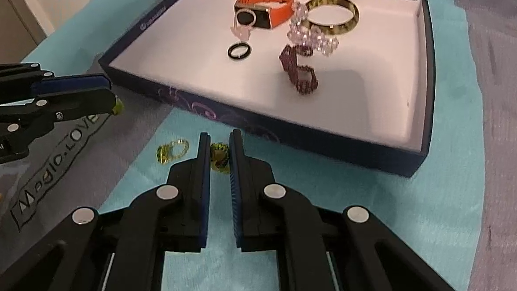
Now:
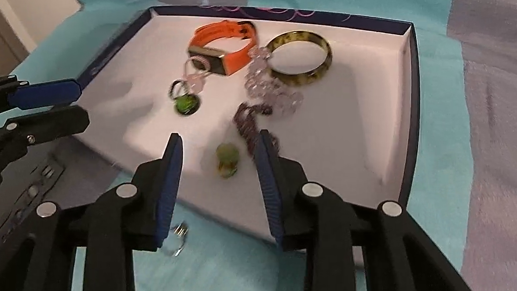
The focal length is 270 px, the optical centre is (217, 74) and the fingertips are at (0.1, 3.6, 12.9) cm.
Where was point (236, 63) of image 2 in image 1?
[279, 17]
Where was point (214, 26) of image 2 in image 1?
out of view
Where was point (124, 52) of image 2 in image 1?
[171, 12]
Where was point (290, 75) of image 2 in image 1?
[325, 26]
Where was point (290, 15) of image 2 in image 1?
out of view
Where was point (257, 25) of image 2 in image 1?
out of view
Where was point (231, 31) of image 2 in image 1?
out of view
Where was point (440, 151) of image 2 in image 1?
[453, 84]
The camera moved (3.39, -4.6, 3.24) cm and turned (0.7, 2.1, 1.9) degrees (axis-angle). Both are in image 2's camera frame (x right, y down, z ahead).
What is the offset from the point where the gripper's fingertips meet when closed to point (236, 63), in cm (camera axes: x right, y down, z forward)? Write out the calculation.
Match in image 1: (279, 17)
Lens distortion: small
Without the rotation = (279, 17) rotated by (-0.7, -2.1, -1.9) degrees = (267, 19)
Disparity in y = 19 - 63 = -44 px
Pixels from centre = 19 - 74 = -55 px
Depth = (focal length × move down - pixels from centre × move ahead) / disparity = (270 × (-4.6) - (-55) × 3.24) / (-44) = (-1242 - (-178.2)) / (-44) = -1063.8 / (-44) = 24.2 cm
Right of the camera = (x - centre x) × depth / focal length = (236 - 217) × 24.2 / 270 = 1.7 cm
Down from the camera = (y - centre y) × depth / focal length = (63 - 74) × 24.2 / 270 = -1.0 cm
From the fingertips = (right, down, depth) - fingertips = (1.7, -1.0, 24.2) - (0.1, 3.6, 12.9) = (1.6, -4.6, 11.3) cm
Between the fingers? no
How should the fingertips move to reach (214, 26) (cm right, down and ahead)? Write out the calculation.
Match in image 1: out of view, so can't triangulate
Depth ≈ 27.7 cm
Right of the camera = (x - centre x) × depth / focal length = (214 - 217) × 27.7 / 270 = -0.3 cm
Down from the camera = (y - centre y) × depth / focal length = (26 - 74) × 27.7 / 270 = -4.9 cm
From the fingertips = (right, down, depth) - fingertips = (-0.3, -4.9, 27.7) - (0.1, 3.6, 12.9) = (-0.4, -8.5, 14.8) cm
Between the fingers? no
